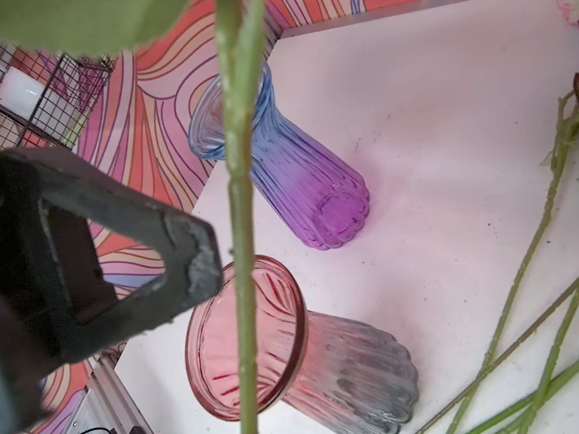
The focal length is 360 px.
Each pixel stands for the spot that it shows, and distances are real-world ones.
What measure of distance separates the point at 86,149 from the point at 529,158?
63.3 centimetres

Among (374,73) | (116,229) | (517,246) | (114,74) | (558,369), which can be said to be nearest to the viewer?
(116,229)

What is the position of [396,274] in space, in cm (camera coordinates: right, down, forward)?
(11.5, 6.2, 41.5)

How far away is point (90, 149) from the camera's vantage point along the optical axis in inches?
24.30

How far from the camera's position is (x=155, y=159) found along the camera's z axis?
70.3 cm

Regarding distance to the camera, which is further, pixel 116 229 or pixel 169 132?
pixel 169 132

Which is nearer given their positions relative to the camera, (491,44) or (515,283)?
(515,283)

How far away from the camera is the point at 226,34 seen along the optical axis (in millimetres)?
58

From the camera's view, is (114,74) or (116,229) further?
(114,74)

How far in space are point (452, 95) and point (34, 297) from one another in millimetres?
489

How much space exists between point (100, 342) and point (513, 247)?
372 mm

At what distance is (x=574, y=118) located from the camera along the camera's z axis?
1.214ft

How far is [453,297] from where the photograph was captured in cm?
37.2

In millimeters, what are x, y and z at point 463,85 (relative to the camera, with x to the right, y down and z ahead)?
(201, -142, 478)

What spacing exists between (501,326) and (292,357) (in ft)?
0.758

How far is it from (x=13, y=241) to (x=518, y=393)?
367mm

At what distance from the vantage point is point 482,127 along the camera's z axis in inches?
17.30

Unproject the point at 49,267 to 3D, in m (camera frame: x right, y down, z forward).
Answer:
(-0.074, 0.014, 0.102)

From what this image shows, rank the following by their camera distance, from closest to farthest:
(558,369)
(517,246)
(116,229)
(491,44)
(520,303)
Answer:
(116,229) → (558,369) → (520,303) → (517,246) → (491,44)

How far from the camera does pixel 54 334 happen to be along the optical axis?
0.355 ft

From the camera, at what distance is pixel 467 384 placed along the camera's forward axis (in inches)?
13.05

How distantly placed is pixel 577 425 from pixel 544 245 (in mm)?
138

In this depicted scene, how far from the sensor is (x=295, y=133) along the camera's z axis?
38.0 centimetres
